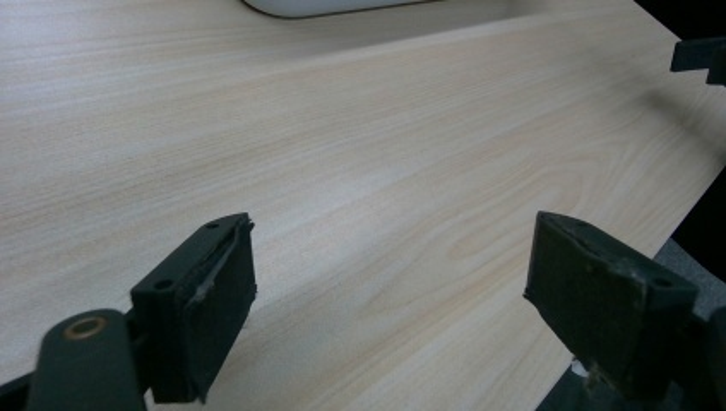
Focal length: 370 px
[request] Under 180 millimeters from the camera, the point at (577, 170)?
[reply] No.
[request] Looking at this photo, is the point at (463, 249) or the point at (40, 137) farther from where the picture was taken?
[reply] Comparing how far the point at (463, 249) and the point at (40, 137) are from the camera, the farther is the point at (463, 249).
[request] distance camera the point at (434, 185)
Use millimetres.
[reply] The scene depth at the point at (434, 185) is 189 millimeters.
[request] Estimate the distance between the camera and the point at (442, 108). Use millimetres.
[reply] Seen from the camera, the point at (442, 108) lies at a depth of 226 millimeters.
